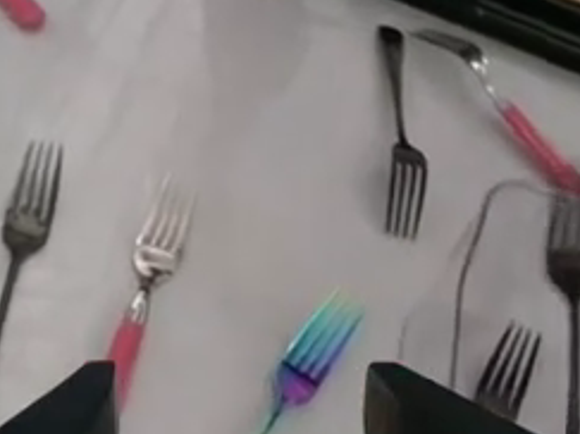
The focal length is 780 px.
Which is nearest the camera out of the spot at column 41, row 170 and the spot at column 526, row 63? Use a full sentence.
Comparing the spot at column 41, row 170 and the spot at column 526, row 63, the smaller distance from the camera belongs to the spot at column 41, row 170.
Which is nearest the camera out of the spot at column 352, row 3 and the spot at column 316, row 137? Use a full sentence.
Comparing the spot at column 352, row 3 and the spot at column 316, row 137, the smaller distance from the camera belongs to the spot at column 316, row 137.
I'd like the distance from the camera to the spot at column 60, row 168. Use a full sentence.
The camera sees the spot at column 60, row 168 at a depth of 18.9 in.
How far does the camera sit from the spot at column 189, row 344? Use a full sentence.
The depth of the spot at column 189, row 344 is 17.3 in.
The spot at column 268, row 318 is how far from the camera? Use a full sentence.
The camera is separated from the spot at column 268, row 318 by 18.5 in.
